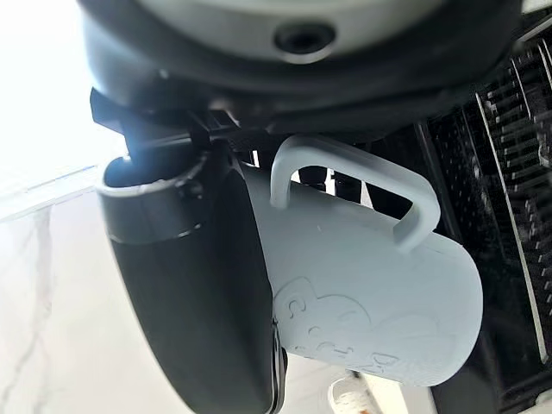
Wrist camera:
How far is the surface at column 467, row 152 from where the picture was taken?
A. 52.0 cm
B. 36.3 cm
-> B.
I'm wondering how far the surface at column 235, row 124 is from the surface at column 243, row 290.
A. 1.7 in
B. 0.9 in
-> A.
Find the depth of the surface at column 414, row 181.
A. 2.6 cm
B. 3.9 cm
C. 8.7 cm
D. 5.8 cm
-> C.
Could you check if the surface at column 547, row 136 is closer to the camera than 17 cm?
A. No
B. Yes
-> A.
